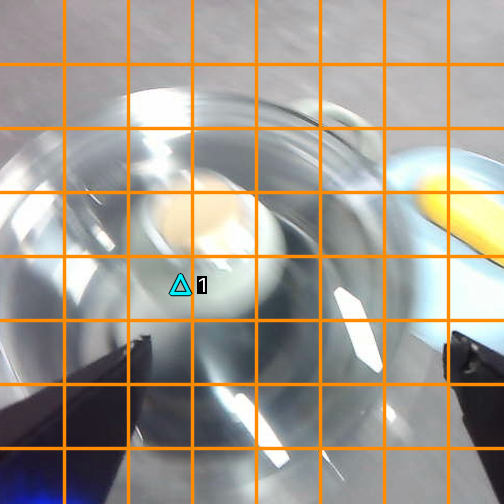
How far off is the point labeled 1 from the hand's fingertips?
About 11.2 centimetres from the point labeled 1.
